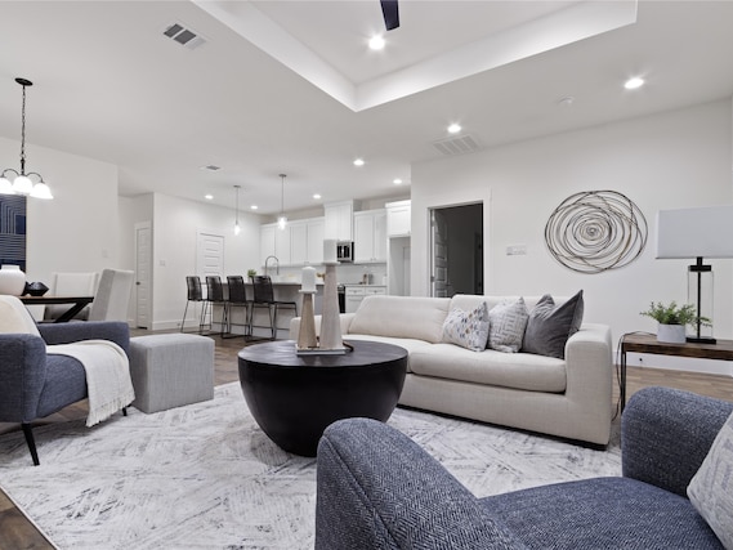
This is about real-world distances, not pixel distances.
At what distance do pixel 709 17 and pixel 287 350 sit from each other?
3555 mm

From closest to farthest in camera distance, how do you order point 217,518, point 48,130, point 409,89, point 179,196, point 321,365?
point 217,518
point 321,365
point 409,89
point 48,130
point 179,196

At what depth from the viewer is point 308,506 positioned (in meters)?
1.45

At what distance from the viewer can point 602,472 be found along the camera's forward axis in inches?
70.4

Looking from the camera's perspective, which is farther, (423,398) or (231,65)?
(231,65)

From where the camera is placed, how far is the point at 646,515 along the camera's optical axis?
746 mm

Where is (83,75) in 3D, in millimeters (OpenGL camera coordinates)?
(-2455, 1726, -3186)

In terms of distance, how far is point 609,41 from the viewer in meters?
2.88

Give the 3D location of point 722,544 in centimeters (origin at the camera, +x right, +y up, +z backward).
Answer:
(60, -45, -67)

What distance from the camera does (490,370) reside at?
7.56ft

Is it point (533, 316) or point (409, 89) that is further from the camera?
point (409, 89)

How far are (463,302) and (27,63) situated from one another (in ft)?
13.4

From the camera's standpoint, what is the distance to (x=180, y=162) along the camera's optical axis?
5.55 metres

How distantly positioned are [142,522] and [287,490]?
53 cm

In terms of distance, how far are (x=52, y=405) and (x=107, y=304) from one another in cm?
153

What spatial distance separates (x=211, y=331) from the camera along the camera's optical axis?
6969mm

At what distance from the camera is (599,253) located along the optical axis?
14.0 feet

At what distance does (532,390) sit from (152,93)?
401 centimetres

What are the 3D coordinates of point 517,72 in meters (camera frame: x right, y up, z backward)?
(1.26, 1.70, -3.26)

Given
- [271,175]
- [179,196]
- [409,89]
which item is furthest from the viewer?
[179,196]

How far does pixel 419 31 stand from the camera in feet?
10.3

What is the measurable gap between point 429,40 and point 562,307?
2442 millimetres

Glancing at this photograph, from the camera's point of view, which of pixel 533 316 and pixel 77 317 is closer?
pixel 533 316
